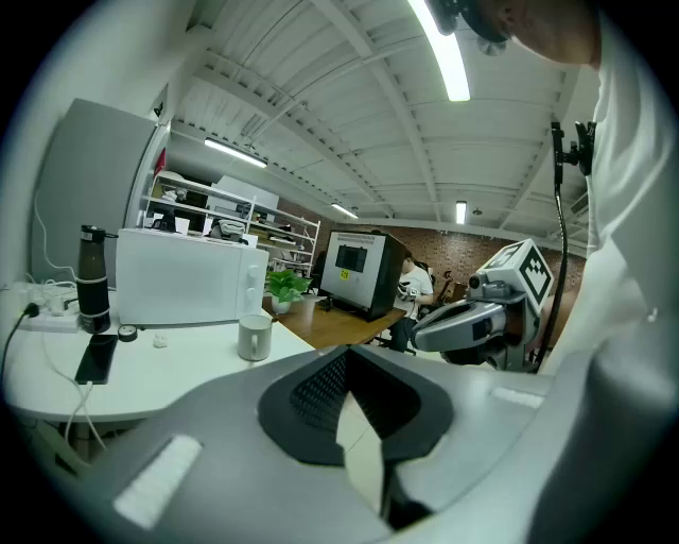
Q1. How far does the camera sit from the mug?
A1. 0.32 m

Q2. quick q: point (x=390, y=170) under 2 m from the cam? Reply YES or NO.
A2. NO

Q3. Is the camera more than 1.6 m away from point (x=299, y=183)? Reply YES or NO.
A3. YES

